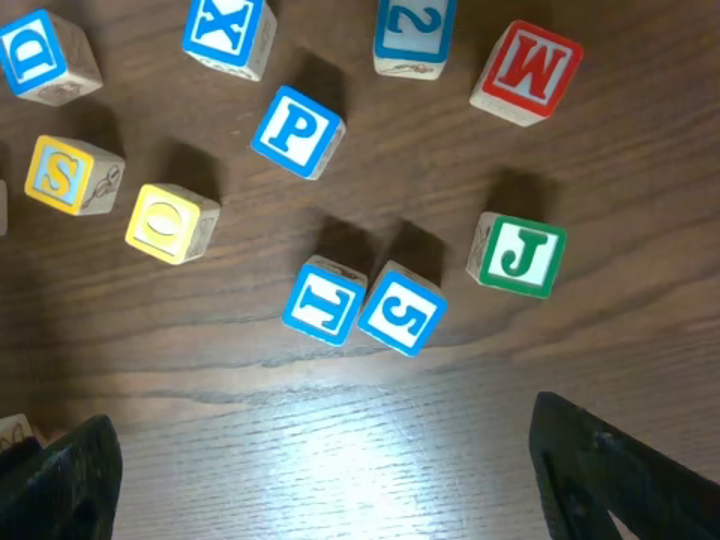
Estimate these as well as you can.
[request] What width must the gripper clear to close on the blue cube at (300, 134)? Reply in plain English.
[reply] Somewhere near 0.033 meters.
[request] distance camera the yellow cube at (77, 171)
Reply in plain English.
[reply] Close to 0.226 meters.
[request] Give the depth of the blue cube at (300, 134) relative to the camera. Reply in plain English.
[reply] The blue cube at (300, 134) sits about 0.207 meters away.
